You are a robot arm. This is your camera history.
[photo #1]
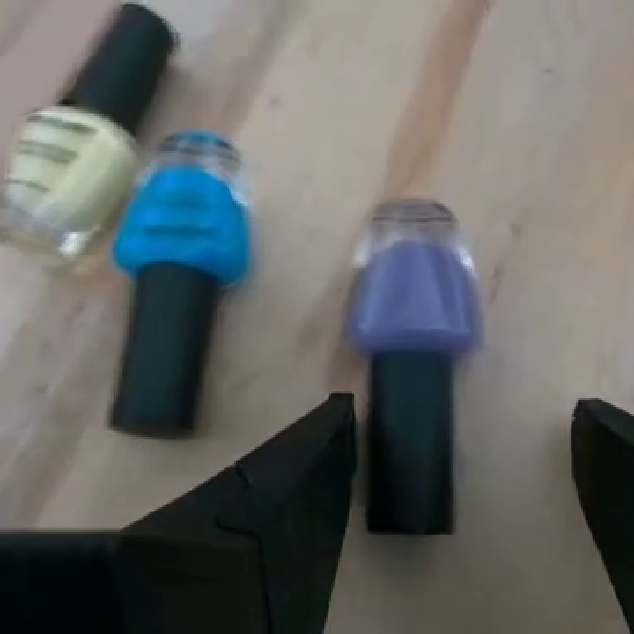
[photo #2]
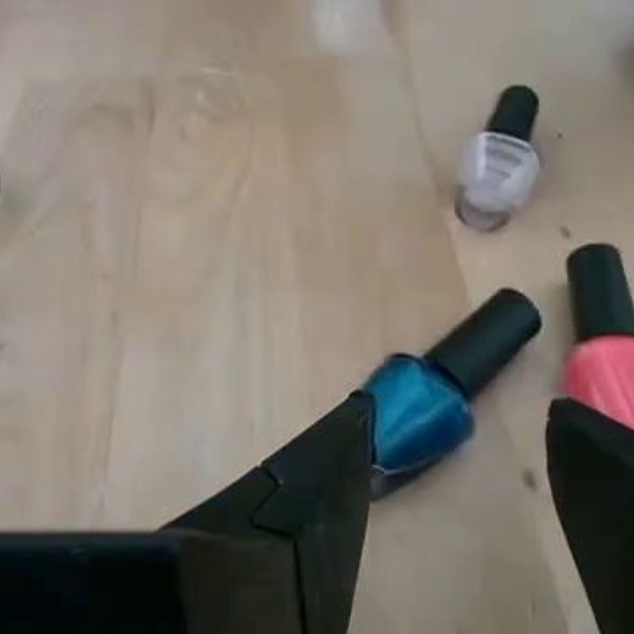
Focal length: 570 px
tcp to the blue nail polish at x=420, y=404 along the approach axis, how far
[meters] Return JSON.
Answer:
{"value_m": 0.012}
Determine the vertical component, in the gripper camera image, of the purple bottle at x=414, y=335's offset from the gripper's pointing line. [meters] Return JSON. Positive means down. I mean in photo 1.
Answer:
{"down_m": -0.018}
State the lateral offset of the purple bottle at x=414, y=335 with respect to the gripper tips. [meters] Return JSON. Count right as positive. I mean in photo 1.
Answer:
{"right_m": -0.009}
